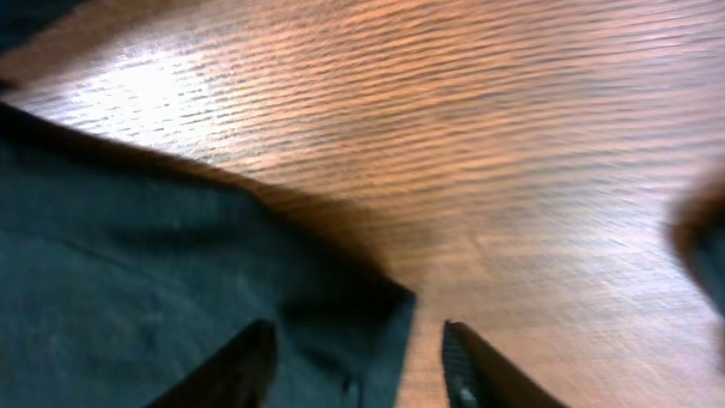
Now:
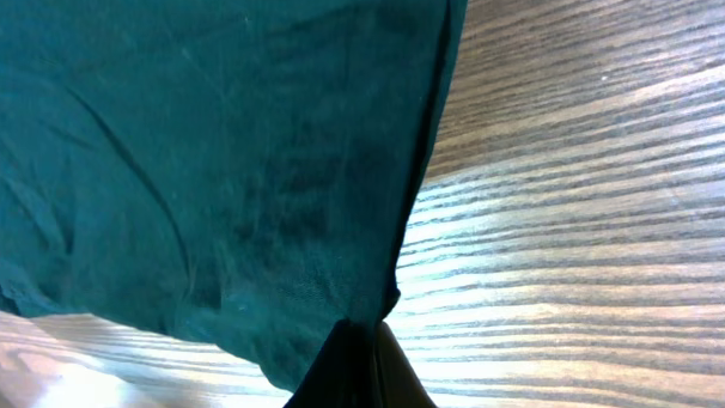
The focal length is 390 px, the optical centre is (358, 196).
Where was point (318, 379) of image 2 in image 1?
on the gripper
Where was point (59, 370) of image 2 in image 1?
out of view
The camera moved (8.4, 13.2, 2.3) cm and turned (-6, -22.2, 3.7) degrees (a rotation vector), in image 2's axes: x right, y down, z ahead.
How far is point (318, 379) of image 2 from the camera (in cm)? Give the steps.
Same point in image 1: it moves with the camera, so can't triangulate
Depth by eye ≈ 6.3 cm
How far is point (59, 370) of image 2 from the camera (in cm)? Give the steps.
Same point in image 1: out of view, so can't triangulate
Depth by eye ≈ 47.9 cm
